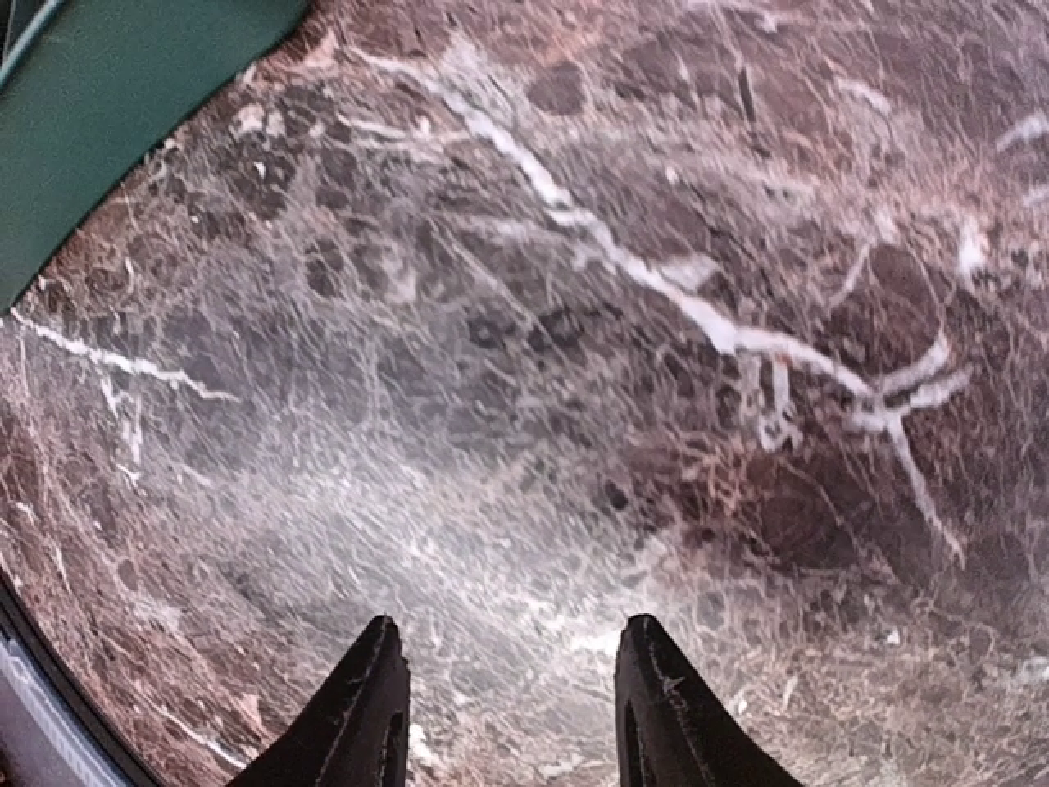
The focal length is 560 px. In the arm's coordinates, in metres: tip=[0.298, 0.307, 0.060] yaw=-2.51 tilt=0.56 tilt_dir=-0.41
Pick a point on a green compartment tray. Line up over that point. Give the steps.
Green compartment tray: at (100, 74)
Going straight down, the gripper lands at: (569, 596)
Offset right in the picture: about -0.119 m
Offset up in the picture: about 0.146 m
Picture right, in the arm's axes = (cos(yaw), sin(yaw)) = (cos(-2.51), sin(-2.51)) = (-0.807, -0.590)
Picture up, in the arm's axes = (-sin(yaw), cos(yaw)) = (0.590, -0.807)
Move = offset right * picture right + offset up * picture up = -0.119 * (-0.807, -0.590) + 0.146 * (0.590, -0.807) = (0.182, -0.048) m
Goal = tip + move = (0.298, 0.307) + (0.182, -0.048) = (0.480, 0.259) m
Length of the move = sqrt(0.182^2 + (-0.048)^2) = 0.188 m
Lined up before the move (within 0.02 m)? 0.188 >= 0.02, so no
